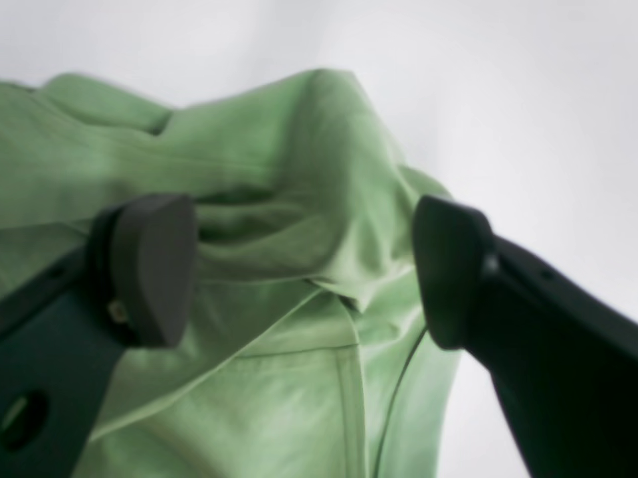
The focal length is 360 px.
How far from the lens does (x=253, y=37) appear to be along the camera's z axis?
0.190 m

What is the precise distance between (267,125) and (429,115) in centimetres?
10.0

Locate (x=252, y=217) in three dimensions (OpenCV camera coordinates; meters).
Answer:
(-0.032, -0.010, 0.172)

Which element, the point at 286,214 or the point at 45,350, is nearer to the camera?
the point at 45,350

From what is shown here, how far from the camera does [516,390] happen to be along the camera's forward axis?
0.233ft

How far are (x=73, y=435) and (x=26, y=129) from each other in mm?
145

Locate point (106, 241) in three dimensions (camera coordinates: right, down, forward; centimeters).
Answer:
(-4.2, 0.0, 7.0)

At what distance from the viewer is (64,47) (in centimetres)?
16.6

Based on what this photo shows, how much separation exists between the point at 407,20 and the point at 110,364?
0.750ft

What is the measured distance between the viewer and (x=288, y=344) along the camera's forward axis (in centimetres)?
18.0

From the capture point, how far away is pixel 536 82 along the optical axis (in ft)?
0.788

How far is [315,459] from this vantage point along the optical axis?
186 mm

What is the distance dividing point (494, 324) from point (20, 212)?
0.586 ft

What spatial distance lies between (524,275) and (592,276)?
0.240m

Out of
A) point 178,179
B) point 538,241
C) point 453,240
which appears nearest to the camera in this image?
point 453,240

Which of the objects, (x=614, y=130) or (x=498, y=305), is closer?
(x=498, y=305)

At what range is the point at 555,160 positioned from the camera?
24.5cm

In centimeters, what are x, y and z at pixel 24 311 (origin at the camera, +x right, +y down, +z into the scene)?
(-4.9, 1.2, 5.8)

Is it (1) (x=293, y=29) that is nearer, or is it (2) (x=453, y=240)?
(2) (x=453, y=240)

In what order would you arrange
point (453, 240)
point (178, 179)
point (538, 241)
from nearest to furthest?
point (453, 240) → point (178, 179) → point (538, 241)

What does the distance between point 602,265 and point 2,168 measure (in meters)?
0.349

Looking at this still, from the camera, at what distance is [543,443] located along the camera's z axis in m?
0.066

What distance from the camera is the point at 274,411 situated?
17.9cm
